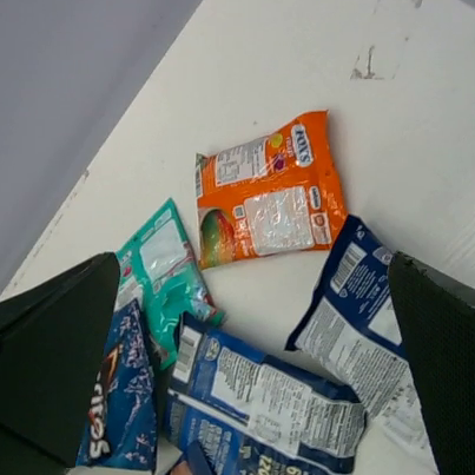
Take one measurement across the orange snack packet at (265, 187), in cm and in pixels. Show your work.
Real size ≈ 11.3 cm
Opposite edges: (258, 139), (275, 252)
Size in pixels = √((275 - 258)² + (252 - 139)²) = 114 px
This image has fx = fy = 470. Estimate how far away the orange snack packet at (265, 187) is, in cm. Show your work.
Depth = focal length × real size / size in pixels = 470 × 11.3 / 114 = 46.6 cm
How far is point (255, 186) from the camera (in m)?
0.453
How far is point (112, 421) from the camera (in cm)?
48.4
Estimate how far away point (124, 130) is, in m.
0.635
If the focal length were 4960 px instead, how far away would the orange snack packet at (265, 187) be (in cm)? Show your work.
Depth = focal length × real size / size in pixels = 4960 × 11.3 / 114 = 491.6 cm
